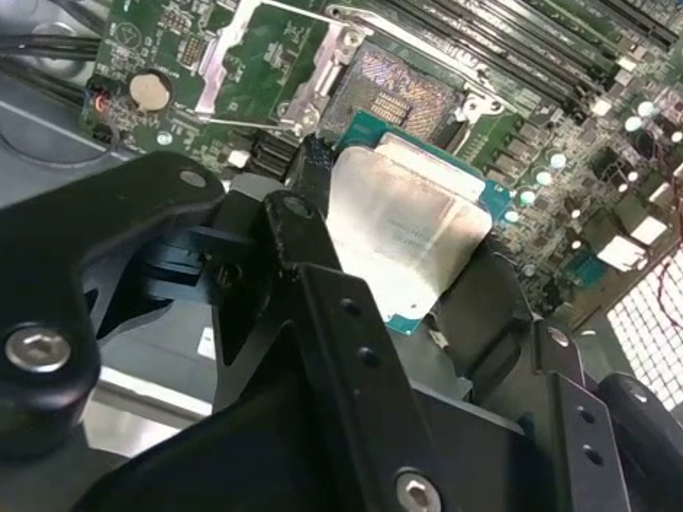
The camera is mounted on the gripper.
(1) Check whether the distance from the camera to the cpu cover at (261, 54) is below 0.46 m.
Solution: yes
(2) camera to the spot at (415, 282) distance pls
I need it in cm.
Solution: Maybe 15.1 cm.
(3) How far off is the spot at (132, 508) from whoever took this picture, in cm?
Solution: I'd say 5.6 cm.
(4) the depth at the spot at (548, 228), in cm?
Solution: Somewhere near 33.7 cm.
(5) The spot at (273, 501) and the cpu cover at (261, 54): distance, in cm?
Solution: 25.8 cm
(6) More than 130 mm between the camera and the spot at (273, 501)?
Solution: no
